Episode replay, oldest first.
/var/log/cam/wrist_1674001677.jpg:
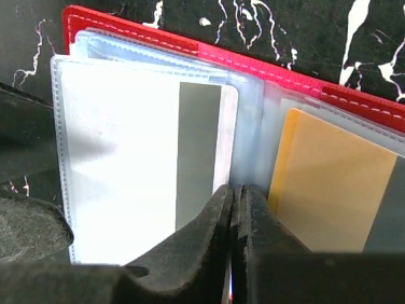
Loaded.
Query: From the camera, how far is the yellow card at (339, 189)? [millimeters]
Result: 119
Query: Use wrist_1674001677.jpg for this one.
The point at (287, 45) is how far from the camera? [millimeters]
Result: 123
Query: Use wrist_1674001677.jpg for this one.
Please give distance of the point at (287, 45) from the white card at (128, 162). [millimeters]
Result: 71
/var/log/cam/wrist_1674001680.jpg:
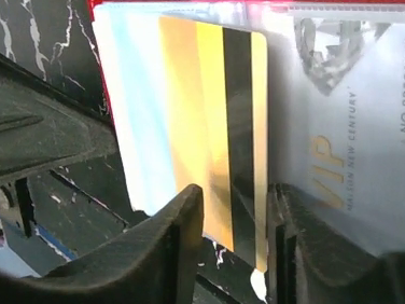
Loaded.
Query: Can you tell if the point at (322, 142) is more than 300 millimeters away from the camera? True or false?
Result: false
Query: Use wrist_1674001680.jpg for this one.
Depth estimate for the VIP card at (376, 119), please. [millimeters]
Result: 108
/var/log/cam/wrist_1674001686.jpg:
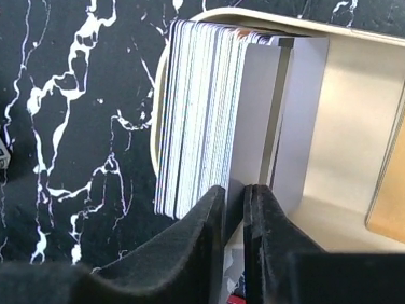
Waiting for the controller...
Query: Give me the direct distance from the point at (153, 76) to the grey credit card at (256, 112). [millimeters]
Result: 107
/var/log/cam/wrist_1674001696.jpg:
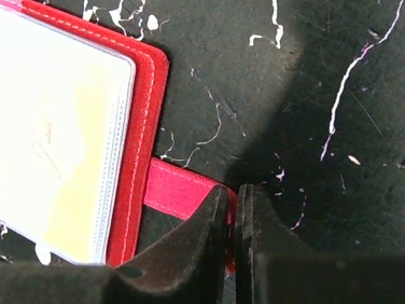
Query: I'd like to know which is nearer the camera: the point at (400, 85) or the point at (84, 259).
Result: point at (400, 85)
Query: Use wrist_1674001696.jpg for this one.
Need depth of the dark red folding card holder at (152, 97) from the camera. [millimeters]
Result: 148
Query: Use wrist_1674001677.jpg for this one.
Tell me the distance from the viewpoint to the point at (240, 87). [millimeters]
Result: 128
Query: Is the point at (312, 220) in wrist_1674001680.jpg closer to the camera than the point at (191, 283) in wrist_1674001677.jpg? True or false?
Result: false
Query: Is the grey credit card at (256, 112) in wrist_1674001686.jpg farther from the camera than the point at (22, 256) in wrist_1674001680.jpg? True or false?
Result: false
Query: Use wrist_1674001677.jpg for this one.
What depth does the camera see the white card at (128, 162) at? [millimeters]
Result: 158
